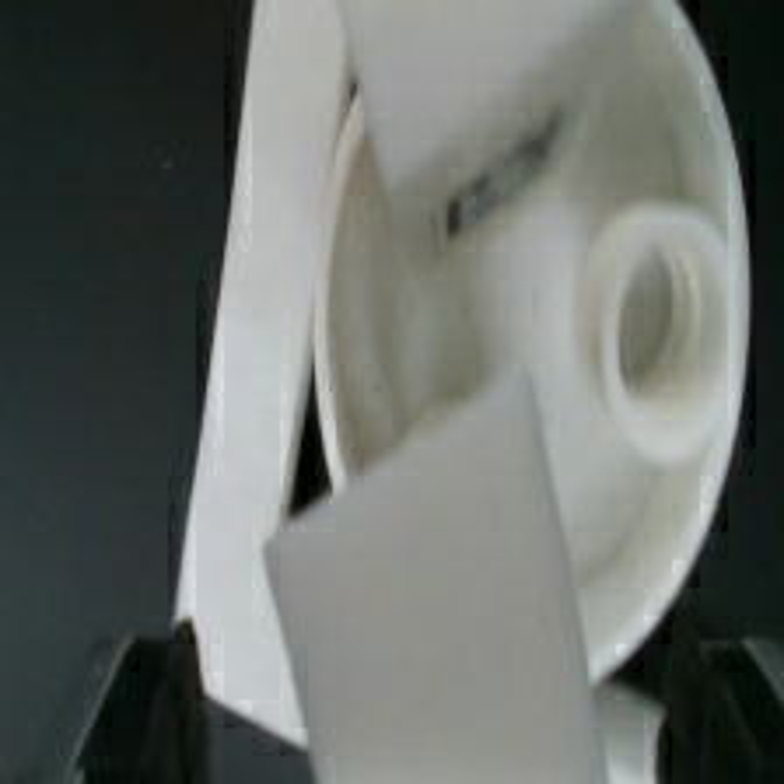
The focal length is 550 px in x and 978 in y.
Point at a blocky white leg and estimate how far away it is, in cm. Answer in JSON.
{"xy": [439, 596], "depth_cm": 7.1}
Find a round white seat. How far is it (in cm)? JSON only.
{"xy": [526, 246], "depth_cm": 15.1}
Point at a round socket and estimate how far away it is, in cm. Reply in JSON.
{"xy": [666, 334], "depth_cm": 15.3}
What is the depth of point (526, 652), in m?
0.072
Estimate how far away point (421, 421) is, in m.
0.153
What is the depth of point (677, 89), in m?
0.135
